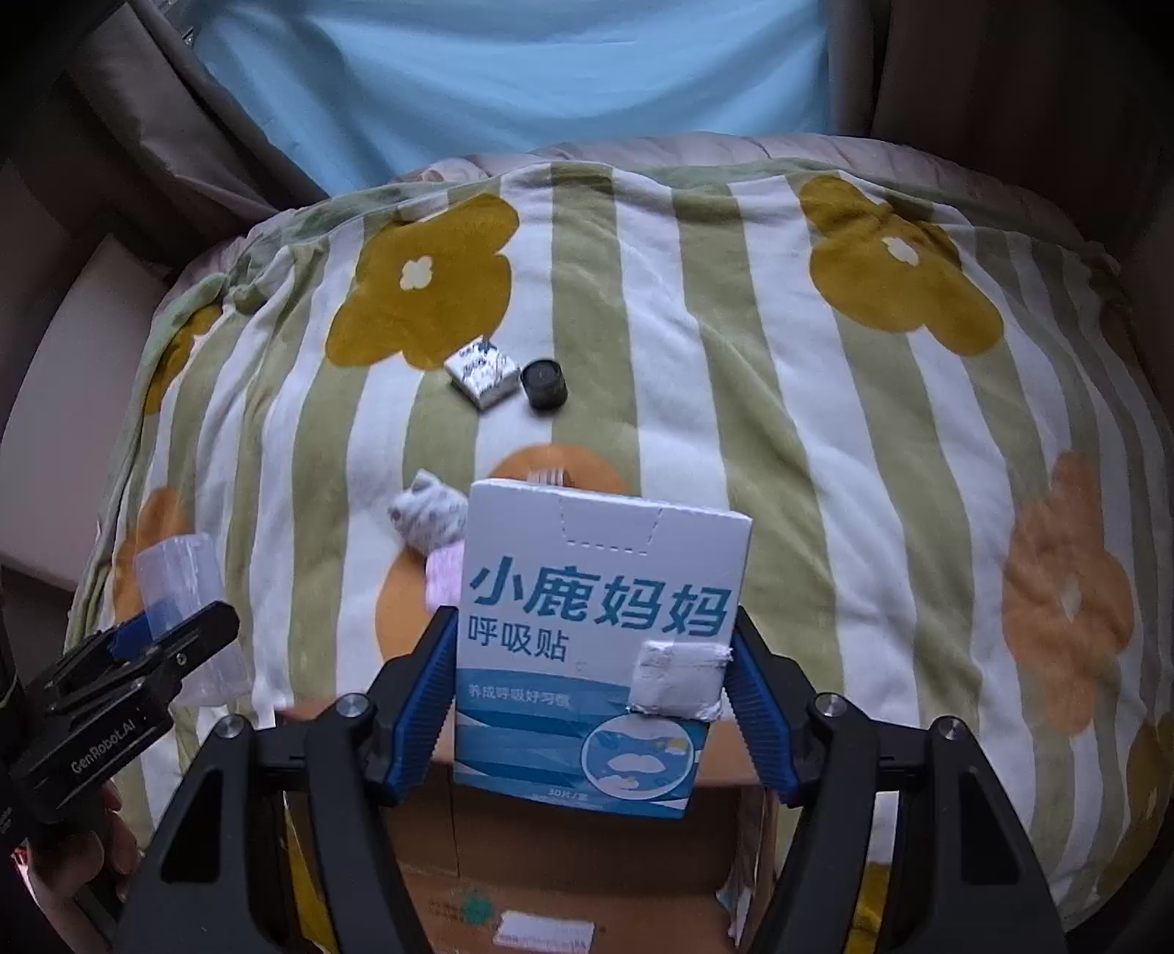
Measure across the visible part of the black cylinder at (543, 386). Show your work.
Actual size ≈ 4.7 cm
Opposite edges: (535, 360), (552, 411)
Apparent size = √((552 - 535)² + (411 - 360)²) = 54 px
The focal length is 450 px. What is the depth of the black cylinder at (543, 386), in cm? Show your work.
Distance from the camera = focal length × actual size / apparent size = 450 × 4.7 / 54 = 39.2 cm
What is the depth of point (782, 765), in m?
0.063
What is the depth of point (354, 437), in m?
0.395
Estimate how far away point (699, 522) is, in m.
0.095
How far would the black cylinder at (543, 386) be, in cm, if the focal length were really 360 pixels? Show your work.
Distance from the camera = focal length × actual size / apparent size = 360 × 4.7 / 54 = 31.3 cm
